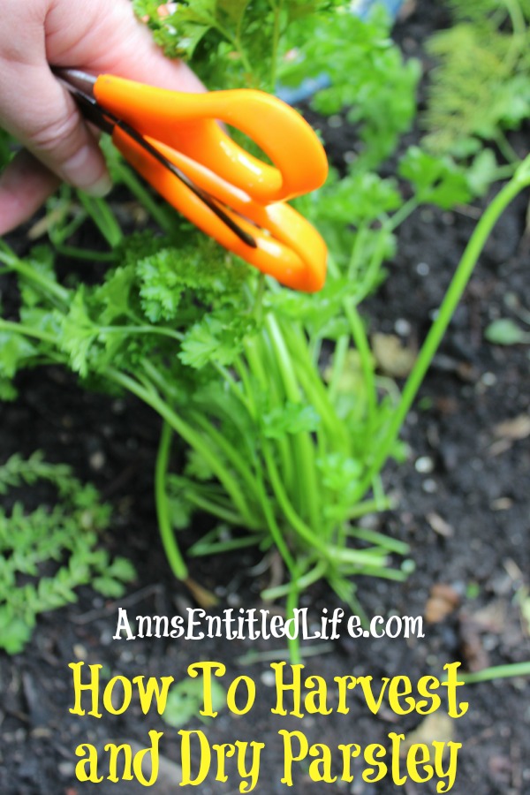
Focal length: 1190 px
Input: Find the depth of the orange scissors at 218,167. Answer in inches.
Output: 17.6 inches.
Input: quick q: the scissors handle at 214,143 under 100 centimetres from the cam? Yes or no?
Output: Yes.
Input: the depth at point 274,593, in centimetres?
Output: 58.4 centimetres.
